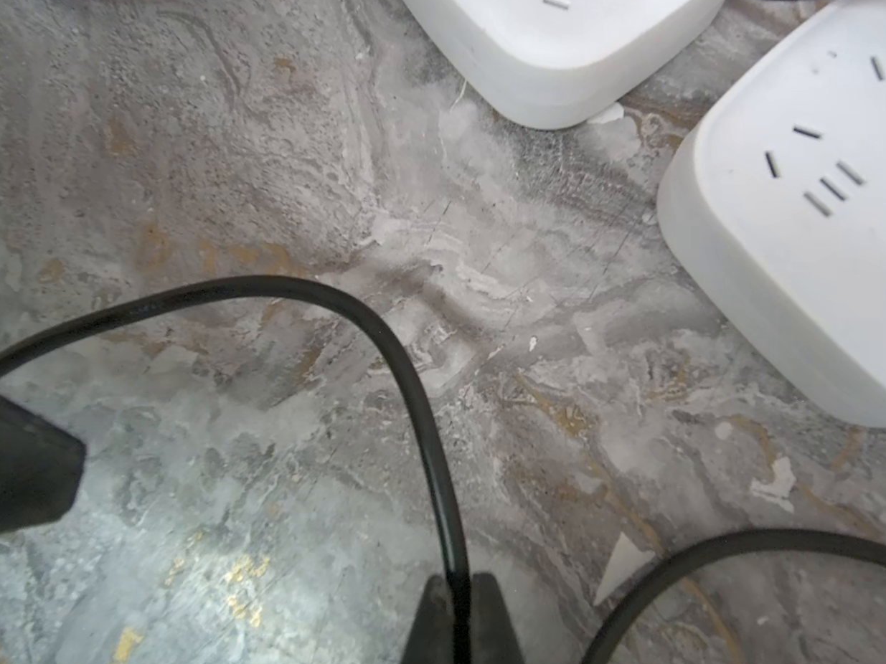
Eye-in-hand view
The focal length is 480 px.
In which lateral direction, left or right, does the white power strip at x=557, y=7 sit relative to the gripper?
right
How far ahead of your fingertips is the white power strip at x=557, y=7, counting only the way the gripper faces?
approx. 3.9 in
What up/down adjustment of the end effector, in its own frame, centers it on the white power strip at x=557, y=7?
4.1 in up
